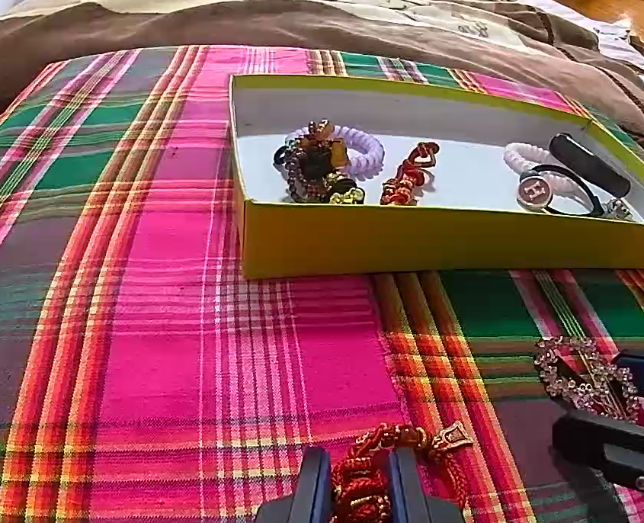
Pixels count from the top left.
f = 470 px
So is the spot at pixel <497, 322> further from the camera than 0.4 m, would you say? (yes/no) no
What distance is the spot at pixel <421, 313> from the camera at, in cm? about 17.5 cm
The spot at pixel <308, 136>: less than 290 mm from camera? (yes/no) yes
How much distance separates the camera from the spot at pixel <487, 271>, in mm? about 200 mm
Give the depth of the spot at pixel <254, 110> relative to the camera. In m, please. about 0.275 m
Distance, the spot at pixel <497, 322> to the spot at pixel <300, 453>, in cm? about 9.7 cm
